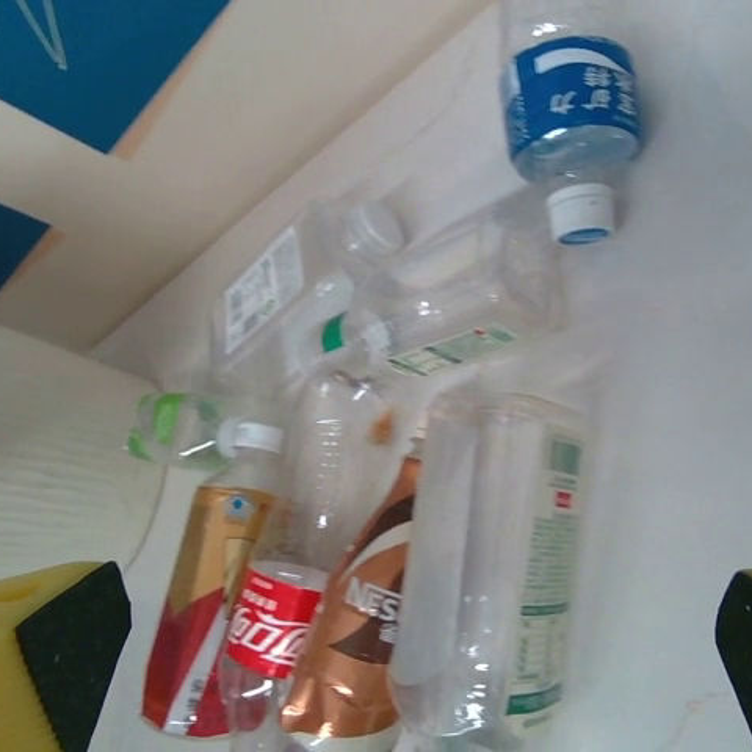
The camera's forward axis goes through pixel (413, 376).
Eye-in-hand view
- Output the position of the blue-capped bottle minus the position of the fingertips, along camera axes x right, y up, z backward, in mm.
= (69, 166, -186)
